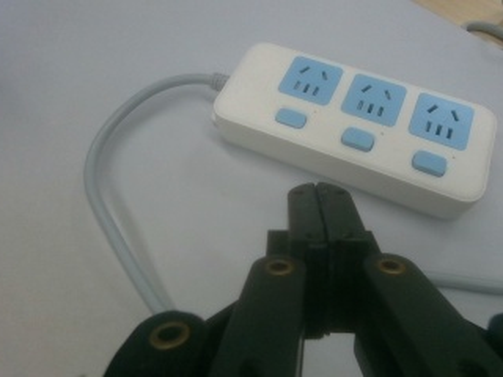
open gripper how much for the white power strip?
(a) 48 millimeters (b) 163 millimeters (c) 109 millimeters (d) 72 millimeters
d
how long the white power strip in real life
(a) 280 millimeters (b) 164 millimeters
b
